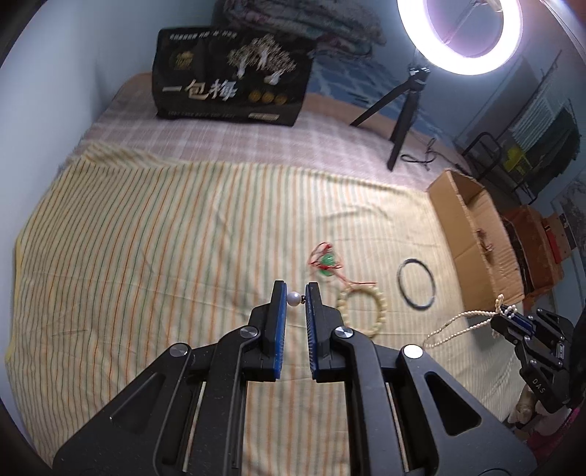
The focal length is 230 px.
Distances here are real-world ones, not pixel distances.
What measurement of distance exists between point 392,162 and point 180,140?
35.7 cm

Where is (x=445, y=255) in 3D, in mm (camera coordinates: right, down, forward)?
(241, 38, 300)

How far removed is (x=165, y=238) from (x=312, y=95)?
429 millimetres

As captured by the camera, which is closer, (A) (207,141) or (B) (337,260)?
(B) (337,260)

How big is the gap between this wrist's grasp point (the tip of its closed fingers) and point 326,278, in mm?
103

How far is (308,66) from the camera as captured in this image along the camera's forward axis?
272 millimetres

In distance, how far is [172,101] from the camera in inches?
10.17

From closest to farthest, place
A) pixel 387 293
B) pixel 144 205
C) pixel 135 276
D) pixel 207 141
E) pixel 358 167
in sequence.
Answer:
pixel 135 276, pixel 144 205, pixel 387 293, pixel 207 141, pixel 358 167

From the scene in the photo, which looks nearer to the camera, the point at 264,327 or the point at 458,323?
the point at 264,327

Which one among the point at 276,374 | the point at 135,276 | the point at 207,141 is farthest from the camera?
the point at 207,141

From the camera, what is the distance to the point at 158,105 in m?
0.260

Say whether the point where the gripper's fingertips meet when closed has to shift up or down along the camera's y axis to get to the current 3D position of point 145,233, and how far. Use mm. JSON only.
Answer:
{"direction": "up", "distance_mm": 32}

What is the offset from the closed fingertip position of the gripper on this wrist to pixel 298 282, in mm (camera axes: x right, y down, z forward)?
(4, 15, 86)

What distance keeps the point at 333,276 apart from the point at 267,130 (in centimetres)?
23.8

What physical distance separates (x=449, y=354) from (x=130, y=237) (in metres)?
0.407

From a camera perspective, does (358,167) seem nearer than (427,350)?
No

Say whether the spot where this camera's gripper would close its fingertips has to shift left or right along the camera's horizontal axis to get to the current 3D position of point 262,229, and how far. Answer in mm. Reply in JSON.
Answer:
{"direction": "left", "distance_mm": 33}

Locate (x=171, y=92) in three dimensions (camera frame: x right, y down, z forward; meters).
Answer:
(-0.178, -0.202, 0.246)

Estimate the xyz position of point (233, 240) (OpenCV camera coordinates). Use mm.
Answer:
(-60, 9, 217)

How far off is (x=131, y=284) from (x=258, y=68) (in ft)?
1.033

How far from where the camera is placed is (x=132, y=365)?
0.422 ft

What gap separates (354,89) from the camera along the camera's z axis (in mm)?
605

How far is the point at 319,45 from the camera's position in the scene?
2.495 feet

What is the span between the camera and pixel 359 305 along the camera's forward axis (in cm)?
22.2

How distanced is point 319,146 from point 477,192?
37.6 centimetres

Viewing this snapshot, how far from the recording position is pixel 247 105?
0.977 ft

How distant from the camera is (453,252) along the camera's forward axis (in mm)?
299
